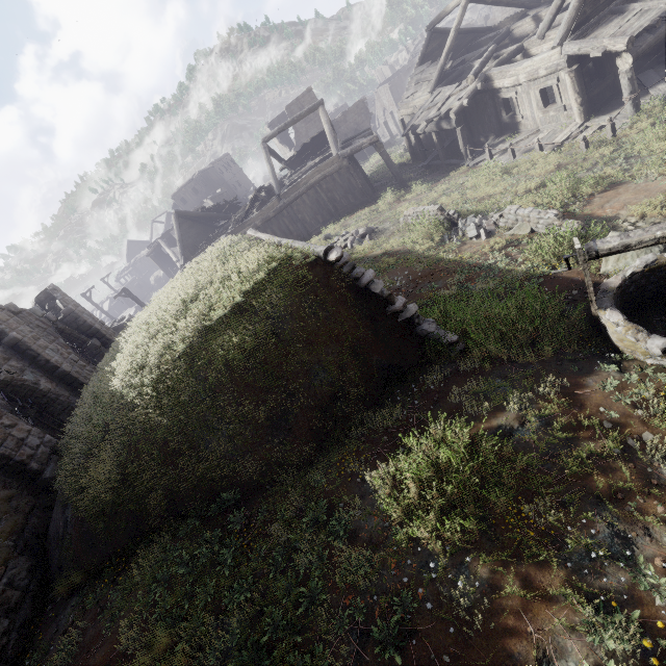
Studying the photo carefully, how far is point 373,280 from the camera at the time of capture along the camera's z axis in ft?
20.4

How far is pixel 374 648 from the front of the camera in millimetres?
3455

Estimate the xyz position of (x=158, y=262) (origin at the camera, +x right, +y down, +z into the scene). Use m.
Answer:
(-20.07, -8.09, 38.34)

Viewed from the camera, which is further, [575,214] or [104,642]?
[575,214]

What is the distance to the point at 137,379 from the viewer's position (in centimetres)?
636

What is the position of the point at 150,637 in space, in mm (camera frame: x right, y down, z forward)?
(-2211, 3685, 4031)

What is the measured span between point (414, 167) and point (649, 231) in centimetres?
2515

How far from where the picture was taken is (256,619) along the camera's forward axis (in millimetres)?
4059

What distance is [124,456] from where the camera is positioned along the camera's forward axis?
5840 millimetres

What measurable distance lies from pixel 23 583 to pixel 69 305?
1272 cm

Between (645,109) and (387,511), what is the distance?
704 inches

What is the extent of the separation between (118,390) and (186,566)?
11.3 feet

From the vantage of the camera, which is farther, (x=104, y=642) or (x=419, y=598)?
(x=104, y=642)

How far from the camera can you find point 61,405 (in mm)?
10641

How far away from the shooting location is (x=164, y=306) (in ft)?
25.9

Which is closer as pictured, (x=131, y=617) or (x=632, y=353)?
(x=131, y=617)

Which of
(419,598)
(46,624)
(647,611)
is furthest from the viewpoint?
(46,624)

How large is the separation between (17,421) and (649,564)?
11816 mm

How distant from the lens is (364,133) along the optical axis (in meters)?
21.4

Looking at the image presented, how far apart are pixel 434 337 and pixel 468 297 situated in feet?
7.58

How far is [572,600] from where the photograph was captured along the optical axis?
310cm

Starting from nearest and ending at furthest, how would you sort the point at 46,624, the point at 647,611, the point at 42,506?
the point at 647,611 → the point at 46,624 → the point at 42,506

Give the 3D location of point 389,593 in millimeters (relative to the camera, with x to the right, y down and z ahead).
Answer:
(631, 2900, 3705)
